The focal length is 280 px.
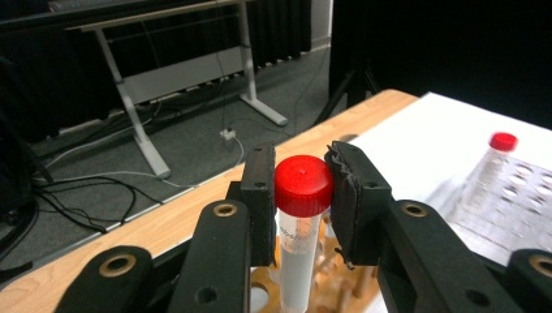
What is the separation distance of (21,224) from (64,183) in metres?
0.281

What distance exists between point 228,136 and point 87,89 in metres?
0.972

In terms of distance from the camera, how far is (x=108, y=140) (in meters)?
1.728

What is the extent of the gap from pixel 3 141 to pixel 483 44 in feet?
6.182

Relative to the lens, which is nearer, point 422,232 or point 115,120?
point 422,232

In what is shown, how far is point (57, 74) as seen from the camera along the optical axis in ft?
5.354

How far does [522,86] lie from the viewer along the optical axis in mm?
890

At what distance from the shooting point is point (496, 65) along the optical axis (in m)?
0.939

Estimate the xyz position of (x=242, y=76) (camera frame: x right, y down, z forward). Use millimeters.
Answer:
(-278, -673, 2363)

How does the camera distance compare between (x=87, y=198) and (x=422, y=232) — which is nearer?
(x=422, y=232)

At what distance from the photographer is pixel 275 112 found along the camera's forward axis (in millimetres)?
1757

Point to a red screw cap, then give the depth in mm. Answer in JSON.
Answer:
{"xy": [302, 187], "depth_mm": 87}

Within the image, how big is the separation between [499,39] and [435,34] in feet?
0.794

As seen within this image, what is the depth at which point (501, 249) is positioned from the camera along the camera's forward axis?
0.318 meters

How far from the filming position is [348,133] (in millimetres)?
554

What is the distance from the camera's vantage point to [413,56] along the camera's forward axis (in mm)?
1241

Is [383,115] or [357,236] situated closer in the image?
[357,236]

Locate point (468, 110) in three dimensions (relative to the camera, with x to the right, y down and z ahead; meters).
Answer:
(0.385, -0.094, 0.562)
